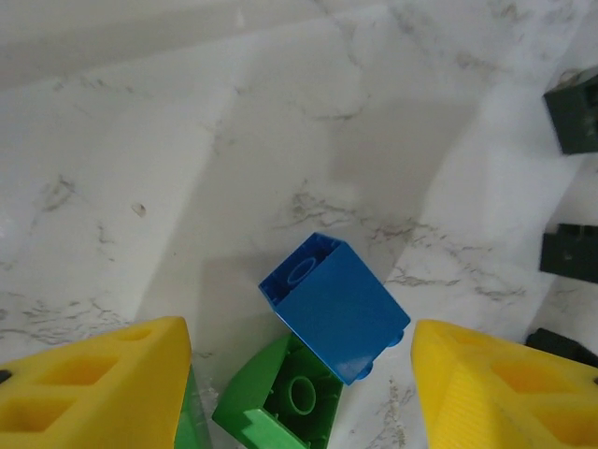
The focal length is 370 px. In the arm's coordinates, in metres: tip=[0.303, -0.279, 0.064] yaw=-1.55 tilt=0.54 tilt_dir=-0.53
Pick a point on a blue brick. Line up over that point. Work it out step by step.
Blue brick: pixel (335, 305)
Going straight down, the gripper lands at: (283, 314)
Offset right in the image: about 0.017 m
Offset up in the image: about 0.002 m
Image right, in the arm's axes = (cos(yaw), sin(yaw)) = (cos(-1.55), sin(-1.55)) = (0.021, -1.000)
Image up, in the arm's axes = (-sin(yaw), cos(yaw)) = (1.000, 0.021)
Move = offset right * image right + offset up * image up = 0.017 * (0.021, -1.000) + 0.002 * (1.000, 0.021) = (0.002, -0.017) m
Goal = tip + move = (0.303, -0.279) + (0.002, -0.017) = (0.305, -0.296) m
Distance to move = sqrt(0.002^2 + (-0.017)^2) = 0.017 m
Lined up before moving (within 0.02 m)? 0.017 < 0.02, so yes
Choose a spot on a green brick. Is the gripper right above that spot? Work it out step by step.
Green brick: pixel (291, 398)
Going straight down, the gripper lands at: (283, 314)
Offset right in the image: about 0.004 m
Offset up in the image: about -0.032 m
Image right, in the arm's axes = (cos(yaw), sin(yaw)) = (cos(-1.55), sin(-1.55)) = (0.021, -1.000)
Image up, in the arm's axes = (-sin(yaw), cos(yaw)) = (1.000, 0.021)
Move = offset right * image right + offset up * image up = 0.004 * (0.021, -1.000) + (-0.032) * (1.000, 0.021) = (-0.032, -0.005) m
Goal = tip + move = (0.303, -0.279) + (-0.032, -0.005) = (0.271, -0.284) m
Distance to move = sqrt((-0.032)^2 + (-0.005)^2) = 0.032 m
Lined up (within 0.02 m)? 0.032 >= 0.02, so no
